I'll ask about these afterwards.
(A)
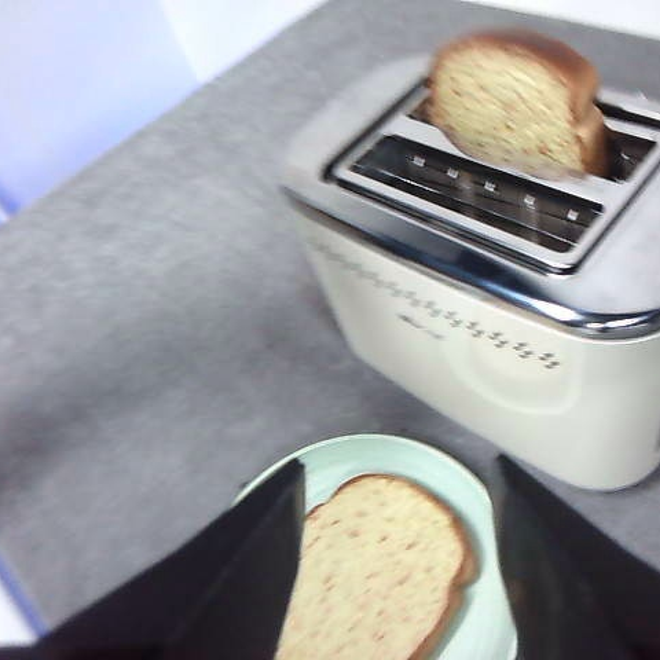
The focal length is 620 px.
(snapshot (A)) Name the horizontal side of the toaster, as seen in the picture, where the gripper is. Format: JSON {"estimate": "left"}
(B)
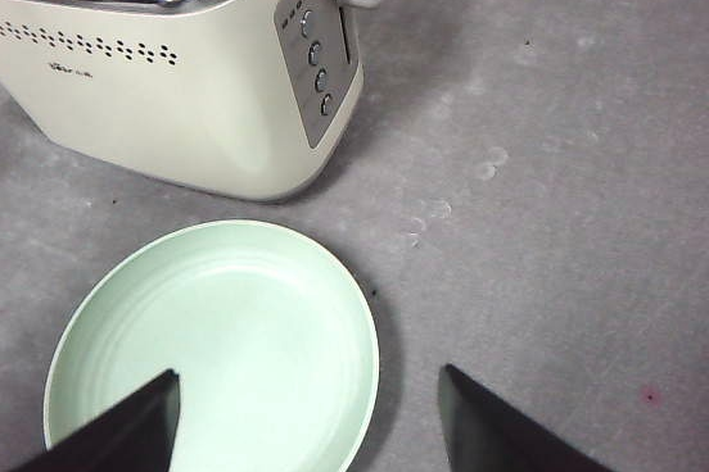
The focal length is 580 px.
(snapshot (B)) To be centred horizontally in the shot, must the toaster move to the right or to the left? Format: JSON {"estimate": "right"}
